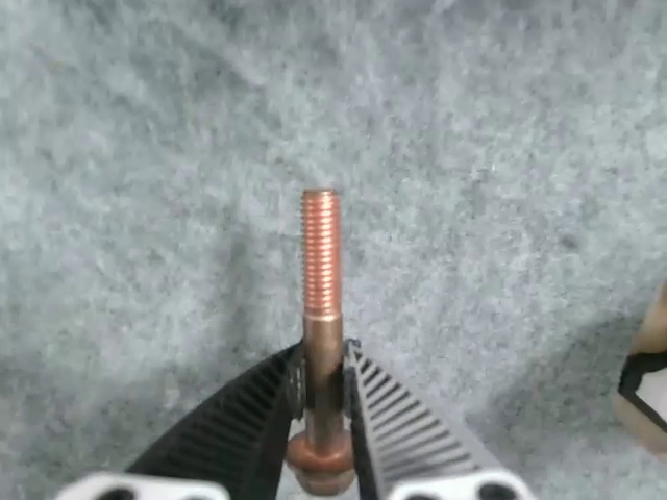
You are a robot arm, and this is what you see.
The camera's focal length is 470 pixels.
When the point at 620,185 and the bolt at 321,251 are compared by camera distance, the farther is the point at 620,185.
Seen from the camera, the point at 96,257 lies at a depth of 0.150 m.
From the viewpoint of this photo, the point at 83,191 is 0.141 m away.
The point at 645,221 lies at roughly 0.160 m from the camera.
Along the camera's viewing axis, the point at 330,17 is 0.126 m out.
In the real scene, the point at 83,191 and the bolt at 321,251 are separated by 0.080 m, point to point.
